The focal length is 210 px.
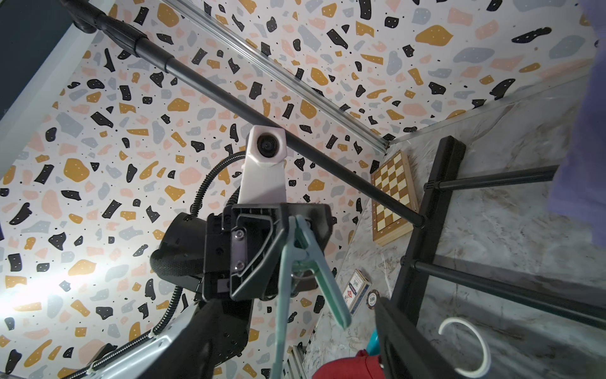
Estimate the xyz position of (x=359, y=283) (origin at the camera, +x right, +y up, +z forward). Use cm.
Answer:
(15.2, -22.3, 53.3)

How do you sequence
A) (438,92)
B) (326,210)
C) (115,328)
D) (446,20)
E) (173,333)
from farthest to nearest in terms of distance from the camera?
(115,328) > (438,92) > (446,20) > (173,333) > (326,210)

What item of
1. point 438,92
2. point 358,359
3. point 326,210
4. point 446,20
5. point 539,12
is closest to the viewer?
point 326,210

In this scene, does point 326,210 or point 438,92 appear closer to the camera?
point 326,210

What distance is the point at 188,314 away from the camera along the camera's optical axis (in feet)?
0.848

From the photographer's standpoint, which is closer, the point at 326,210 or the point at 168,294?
the point at 326,210

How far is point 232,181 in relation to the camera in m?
0.690

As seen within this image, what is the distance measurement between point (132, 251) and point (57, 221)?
198 millimetres

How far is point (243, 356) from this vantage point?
2.186 ft

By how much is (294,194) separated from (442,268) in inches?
18.55

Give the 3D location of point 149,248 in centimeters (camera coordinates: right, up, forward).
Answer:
(-44.0, -16.5, 62.4)

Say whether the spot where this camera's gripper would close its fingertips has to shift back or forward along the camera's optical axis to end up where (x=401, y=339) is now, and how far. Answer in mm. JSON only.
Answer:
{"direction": "back", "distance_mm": 22}

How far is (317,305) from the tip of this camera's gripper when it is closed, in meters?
0.715

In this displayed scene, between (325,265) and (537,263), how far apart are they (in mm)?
341

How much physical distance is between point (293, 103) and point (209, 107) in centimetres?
27.6

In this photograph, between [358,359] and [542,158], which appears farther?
[542,158]

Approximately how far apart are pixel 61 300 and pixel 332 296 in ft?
2.715

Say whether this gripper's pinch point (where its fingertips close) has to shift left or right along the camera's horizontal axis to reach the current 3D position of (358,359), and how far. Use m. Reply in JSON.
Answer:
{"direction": "right", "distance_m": 0.081}

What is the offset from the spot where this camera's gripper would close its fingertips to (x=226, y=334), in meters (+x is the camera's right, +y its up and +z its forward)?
(-0.083, -0.105, 0.147)

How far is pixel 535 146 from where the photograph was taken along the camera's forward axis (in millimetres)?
336

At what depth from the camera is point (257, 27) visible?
0.607 meters

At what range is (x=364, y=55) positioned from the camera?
52.4 cm

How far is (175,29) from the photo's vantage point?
0.656 m

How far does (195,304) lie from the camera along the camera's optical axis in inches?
10.52

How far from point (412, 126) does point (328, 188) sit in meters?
0.324

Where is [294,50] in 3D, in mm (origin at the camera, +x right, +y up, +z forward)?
(-13, 373, 617)

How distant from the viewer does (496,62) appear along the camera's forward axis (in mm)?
403
